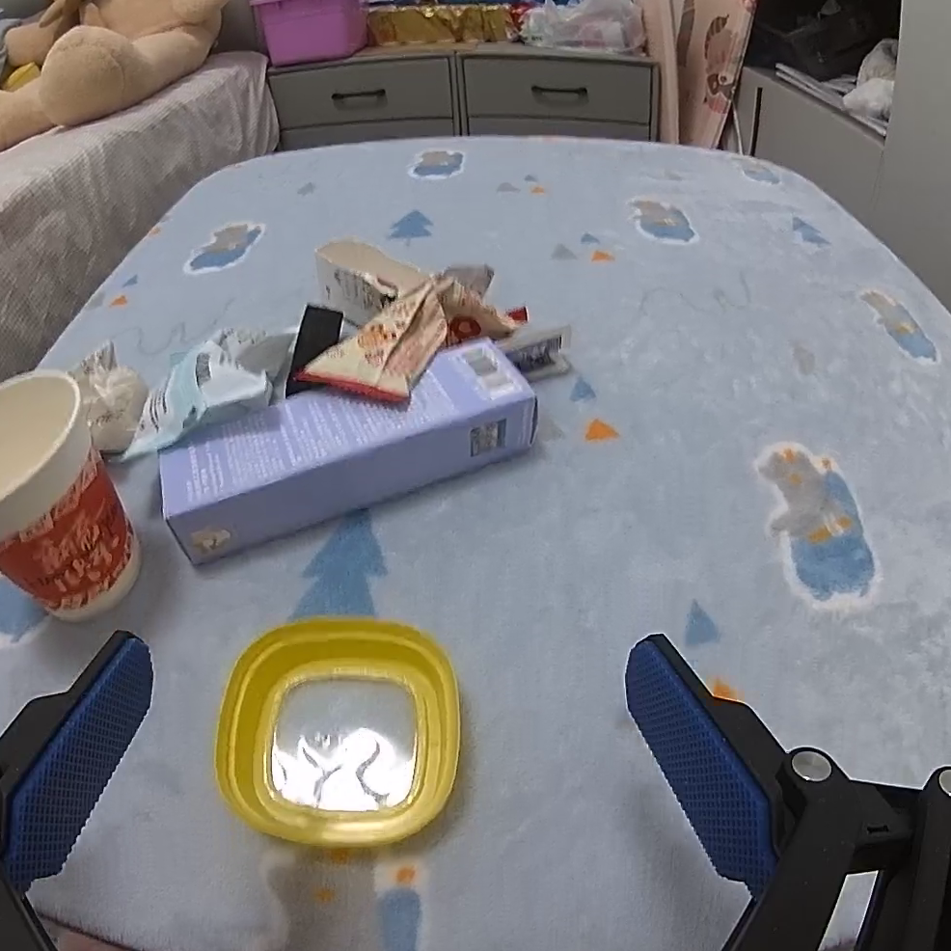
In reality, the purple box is 50 mm wide.
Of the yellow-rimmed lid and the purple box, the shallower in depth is the yellow-rimmed lid.
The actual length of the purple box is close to 150 mm.
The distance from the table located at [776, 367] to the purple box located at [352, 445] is 235 mm.
